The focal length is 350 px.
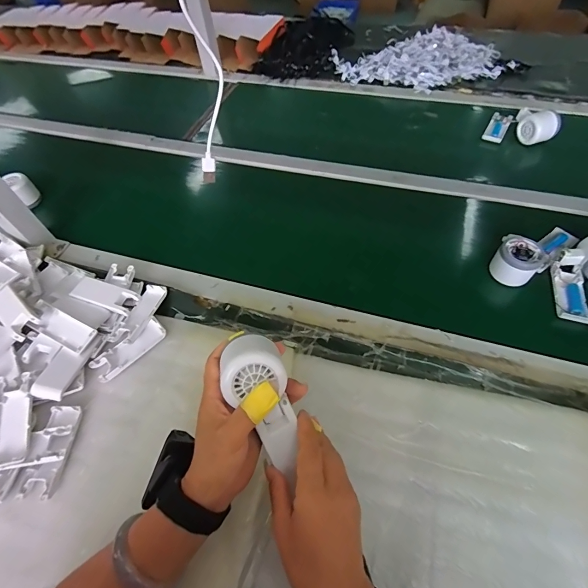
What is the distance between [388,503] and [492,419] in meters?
0.161

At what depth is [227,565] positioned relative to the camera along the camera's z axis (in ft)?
1.125

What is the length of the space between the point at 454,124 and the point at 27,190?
2.965 ft

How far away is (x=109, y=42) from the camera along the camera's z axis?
110.6cm

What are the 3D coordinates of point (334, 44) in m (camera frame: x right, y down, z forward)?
(0.121, -0.740, 1.030)

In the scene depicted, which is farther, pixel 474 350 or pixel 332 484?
pixel 474 350

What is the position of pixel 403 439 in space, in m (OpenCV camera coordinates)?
(0.130, 0.173, 0.410)

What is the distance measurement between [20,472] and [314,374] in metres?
0.364

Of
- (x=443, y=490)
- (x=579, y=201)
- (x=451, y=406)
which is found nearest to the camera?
(x=443, y=490)

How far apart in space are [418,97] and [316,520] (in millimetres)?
940

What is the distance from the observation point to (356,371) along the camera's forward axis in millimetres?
458

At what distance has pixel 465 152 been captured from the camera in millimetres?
756

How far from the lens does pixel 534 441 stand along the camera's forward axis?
0.397 meters

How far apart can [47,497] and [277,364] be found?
0.325m

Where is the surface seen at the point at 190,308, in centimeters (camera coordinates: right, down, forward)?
(-15.9, 2.3, 53.0)

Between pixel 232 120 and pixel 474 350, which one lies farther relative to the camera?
pixel 232 120

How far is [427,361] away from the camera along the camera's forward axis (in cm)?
45.6

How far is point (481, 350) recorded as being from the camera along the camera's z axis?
18.26 inches

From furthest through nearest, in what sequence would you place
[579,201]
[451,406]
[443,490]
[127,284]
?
1. [579,201]
2. [127,284]
3. [451,406]
4. [443,490]

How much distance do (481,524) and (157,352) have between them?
433 mm

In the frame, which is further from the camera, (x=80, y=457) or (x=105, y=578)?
(x=80, y=457)

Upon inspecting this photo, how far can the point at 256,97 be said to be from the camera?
0.949m

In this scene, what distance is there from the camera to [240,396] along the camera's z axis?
298 mm
